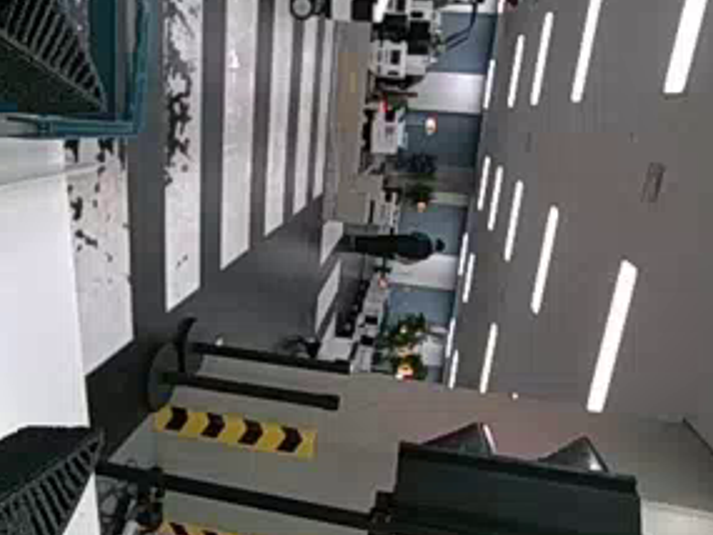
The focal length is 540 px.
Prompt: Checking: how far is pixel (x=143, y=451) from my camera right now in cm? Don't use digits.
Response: Two hundred fifty centimetres.

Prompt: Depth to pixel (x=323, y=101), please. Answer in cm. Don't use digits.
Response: Five hundred eighty-seven centimetres.

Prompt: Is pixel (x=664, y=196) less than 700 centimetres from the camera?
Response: Yes.

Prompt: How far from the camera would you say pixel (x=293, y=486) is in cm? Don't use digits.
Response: Two hundred fifty-six centimetres.

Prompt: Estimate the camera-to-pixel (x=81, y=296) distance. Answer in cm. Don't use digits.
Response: One hundred eighty-five centimetres.

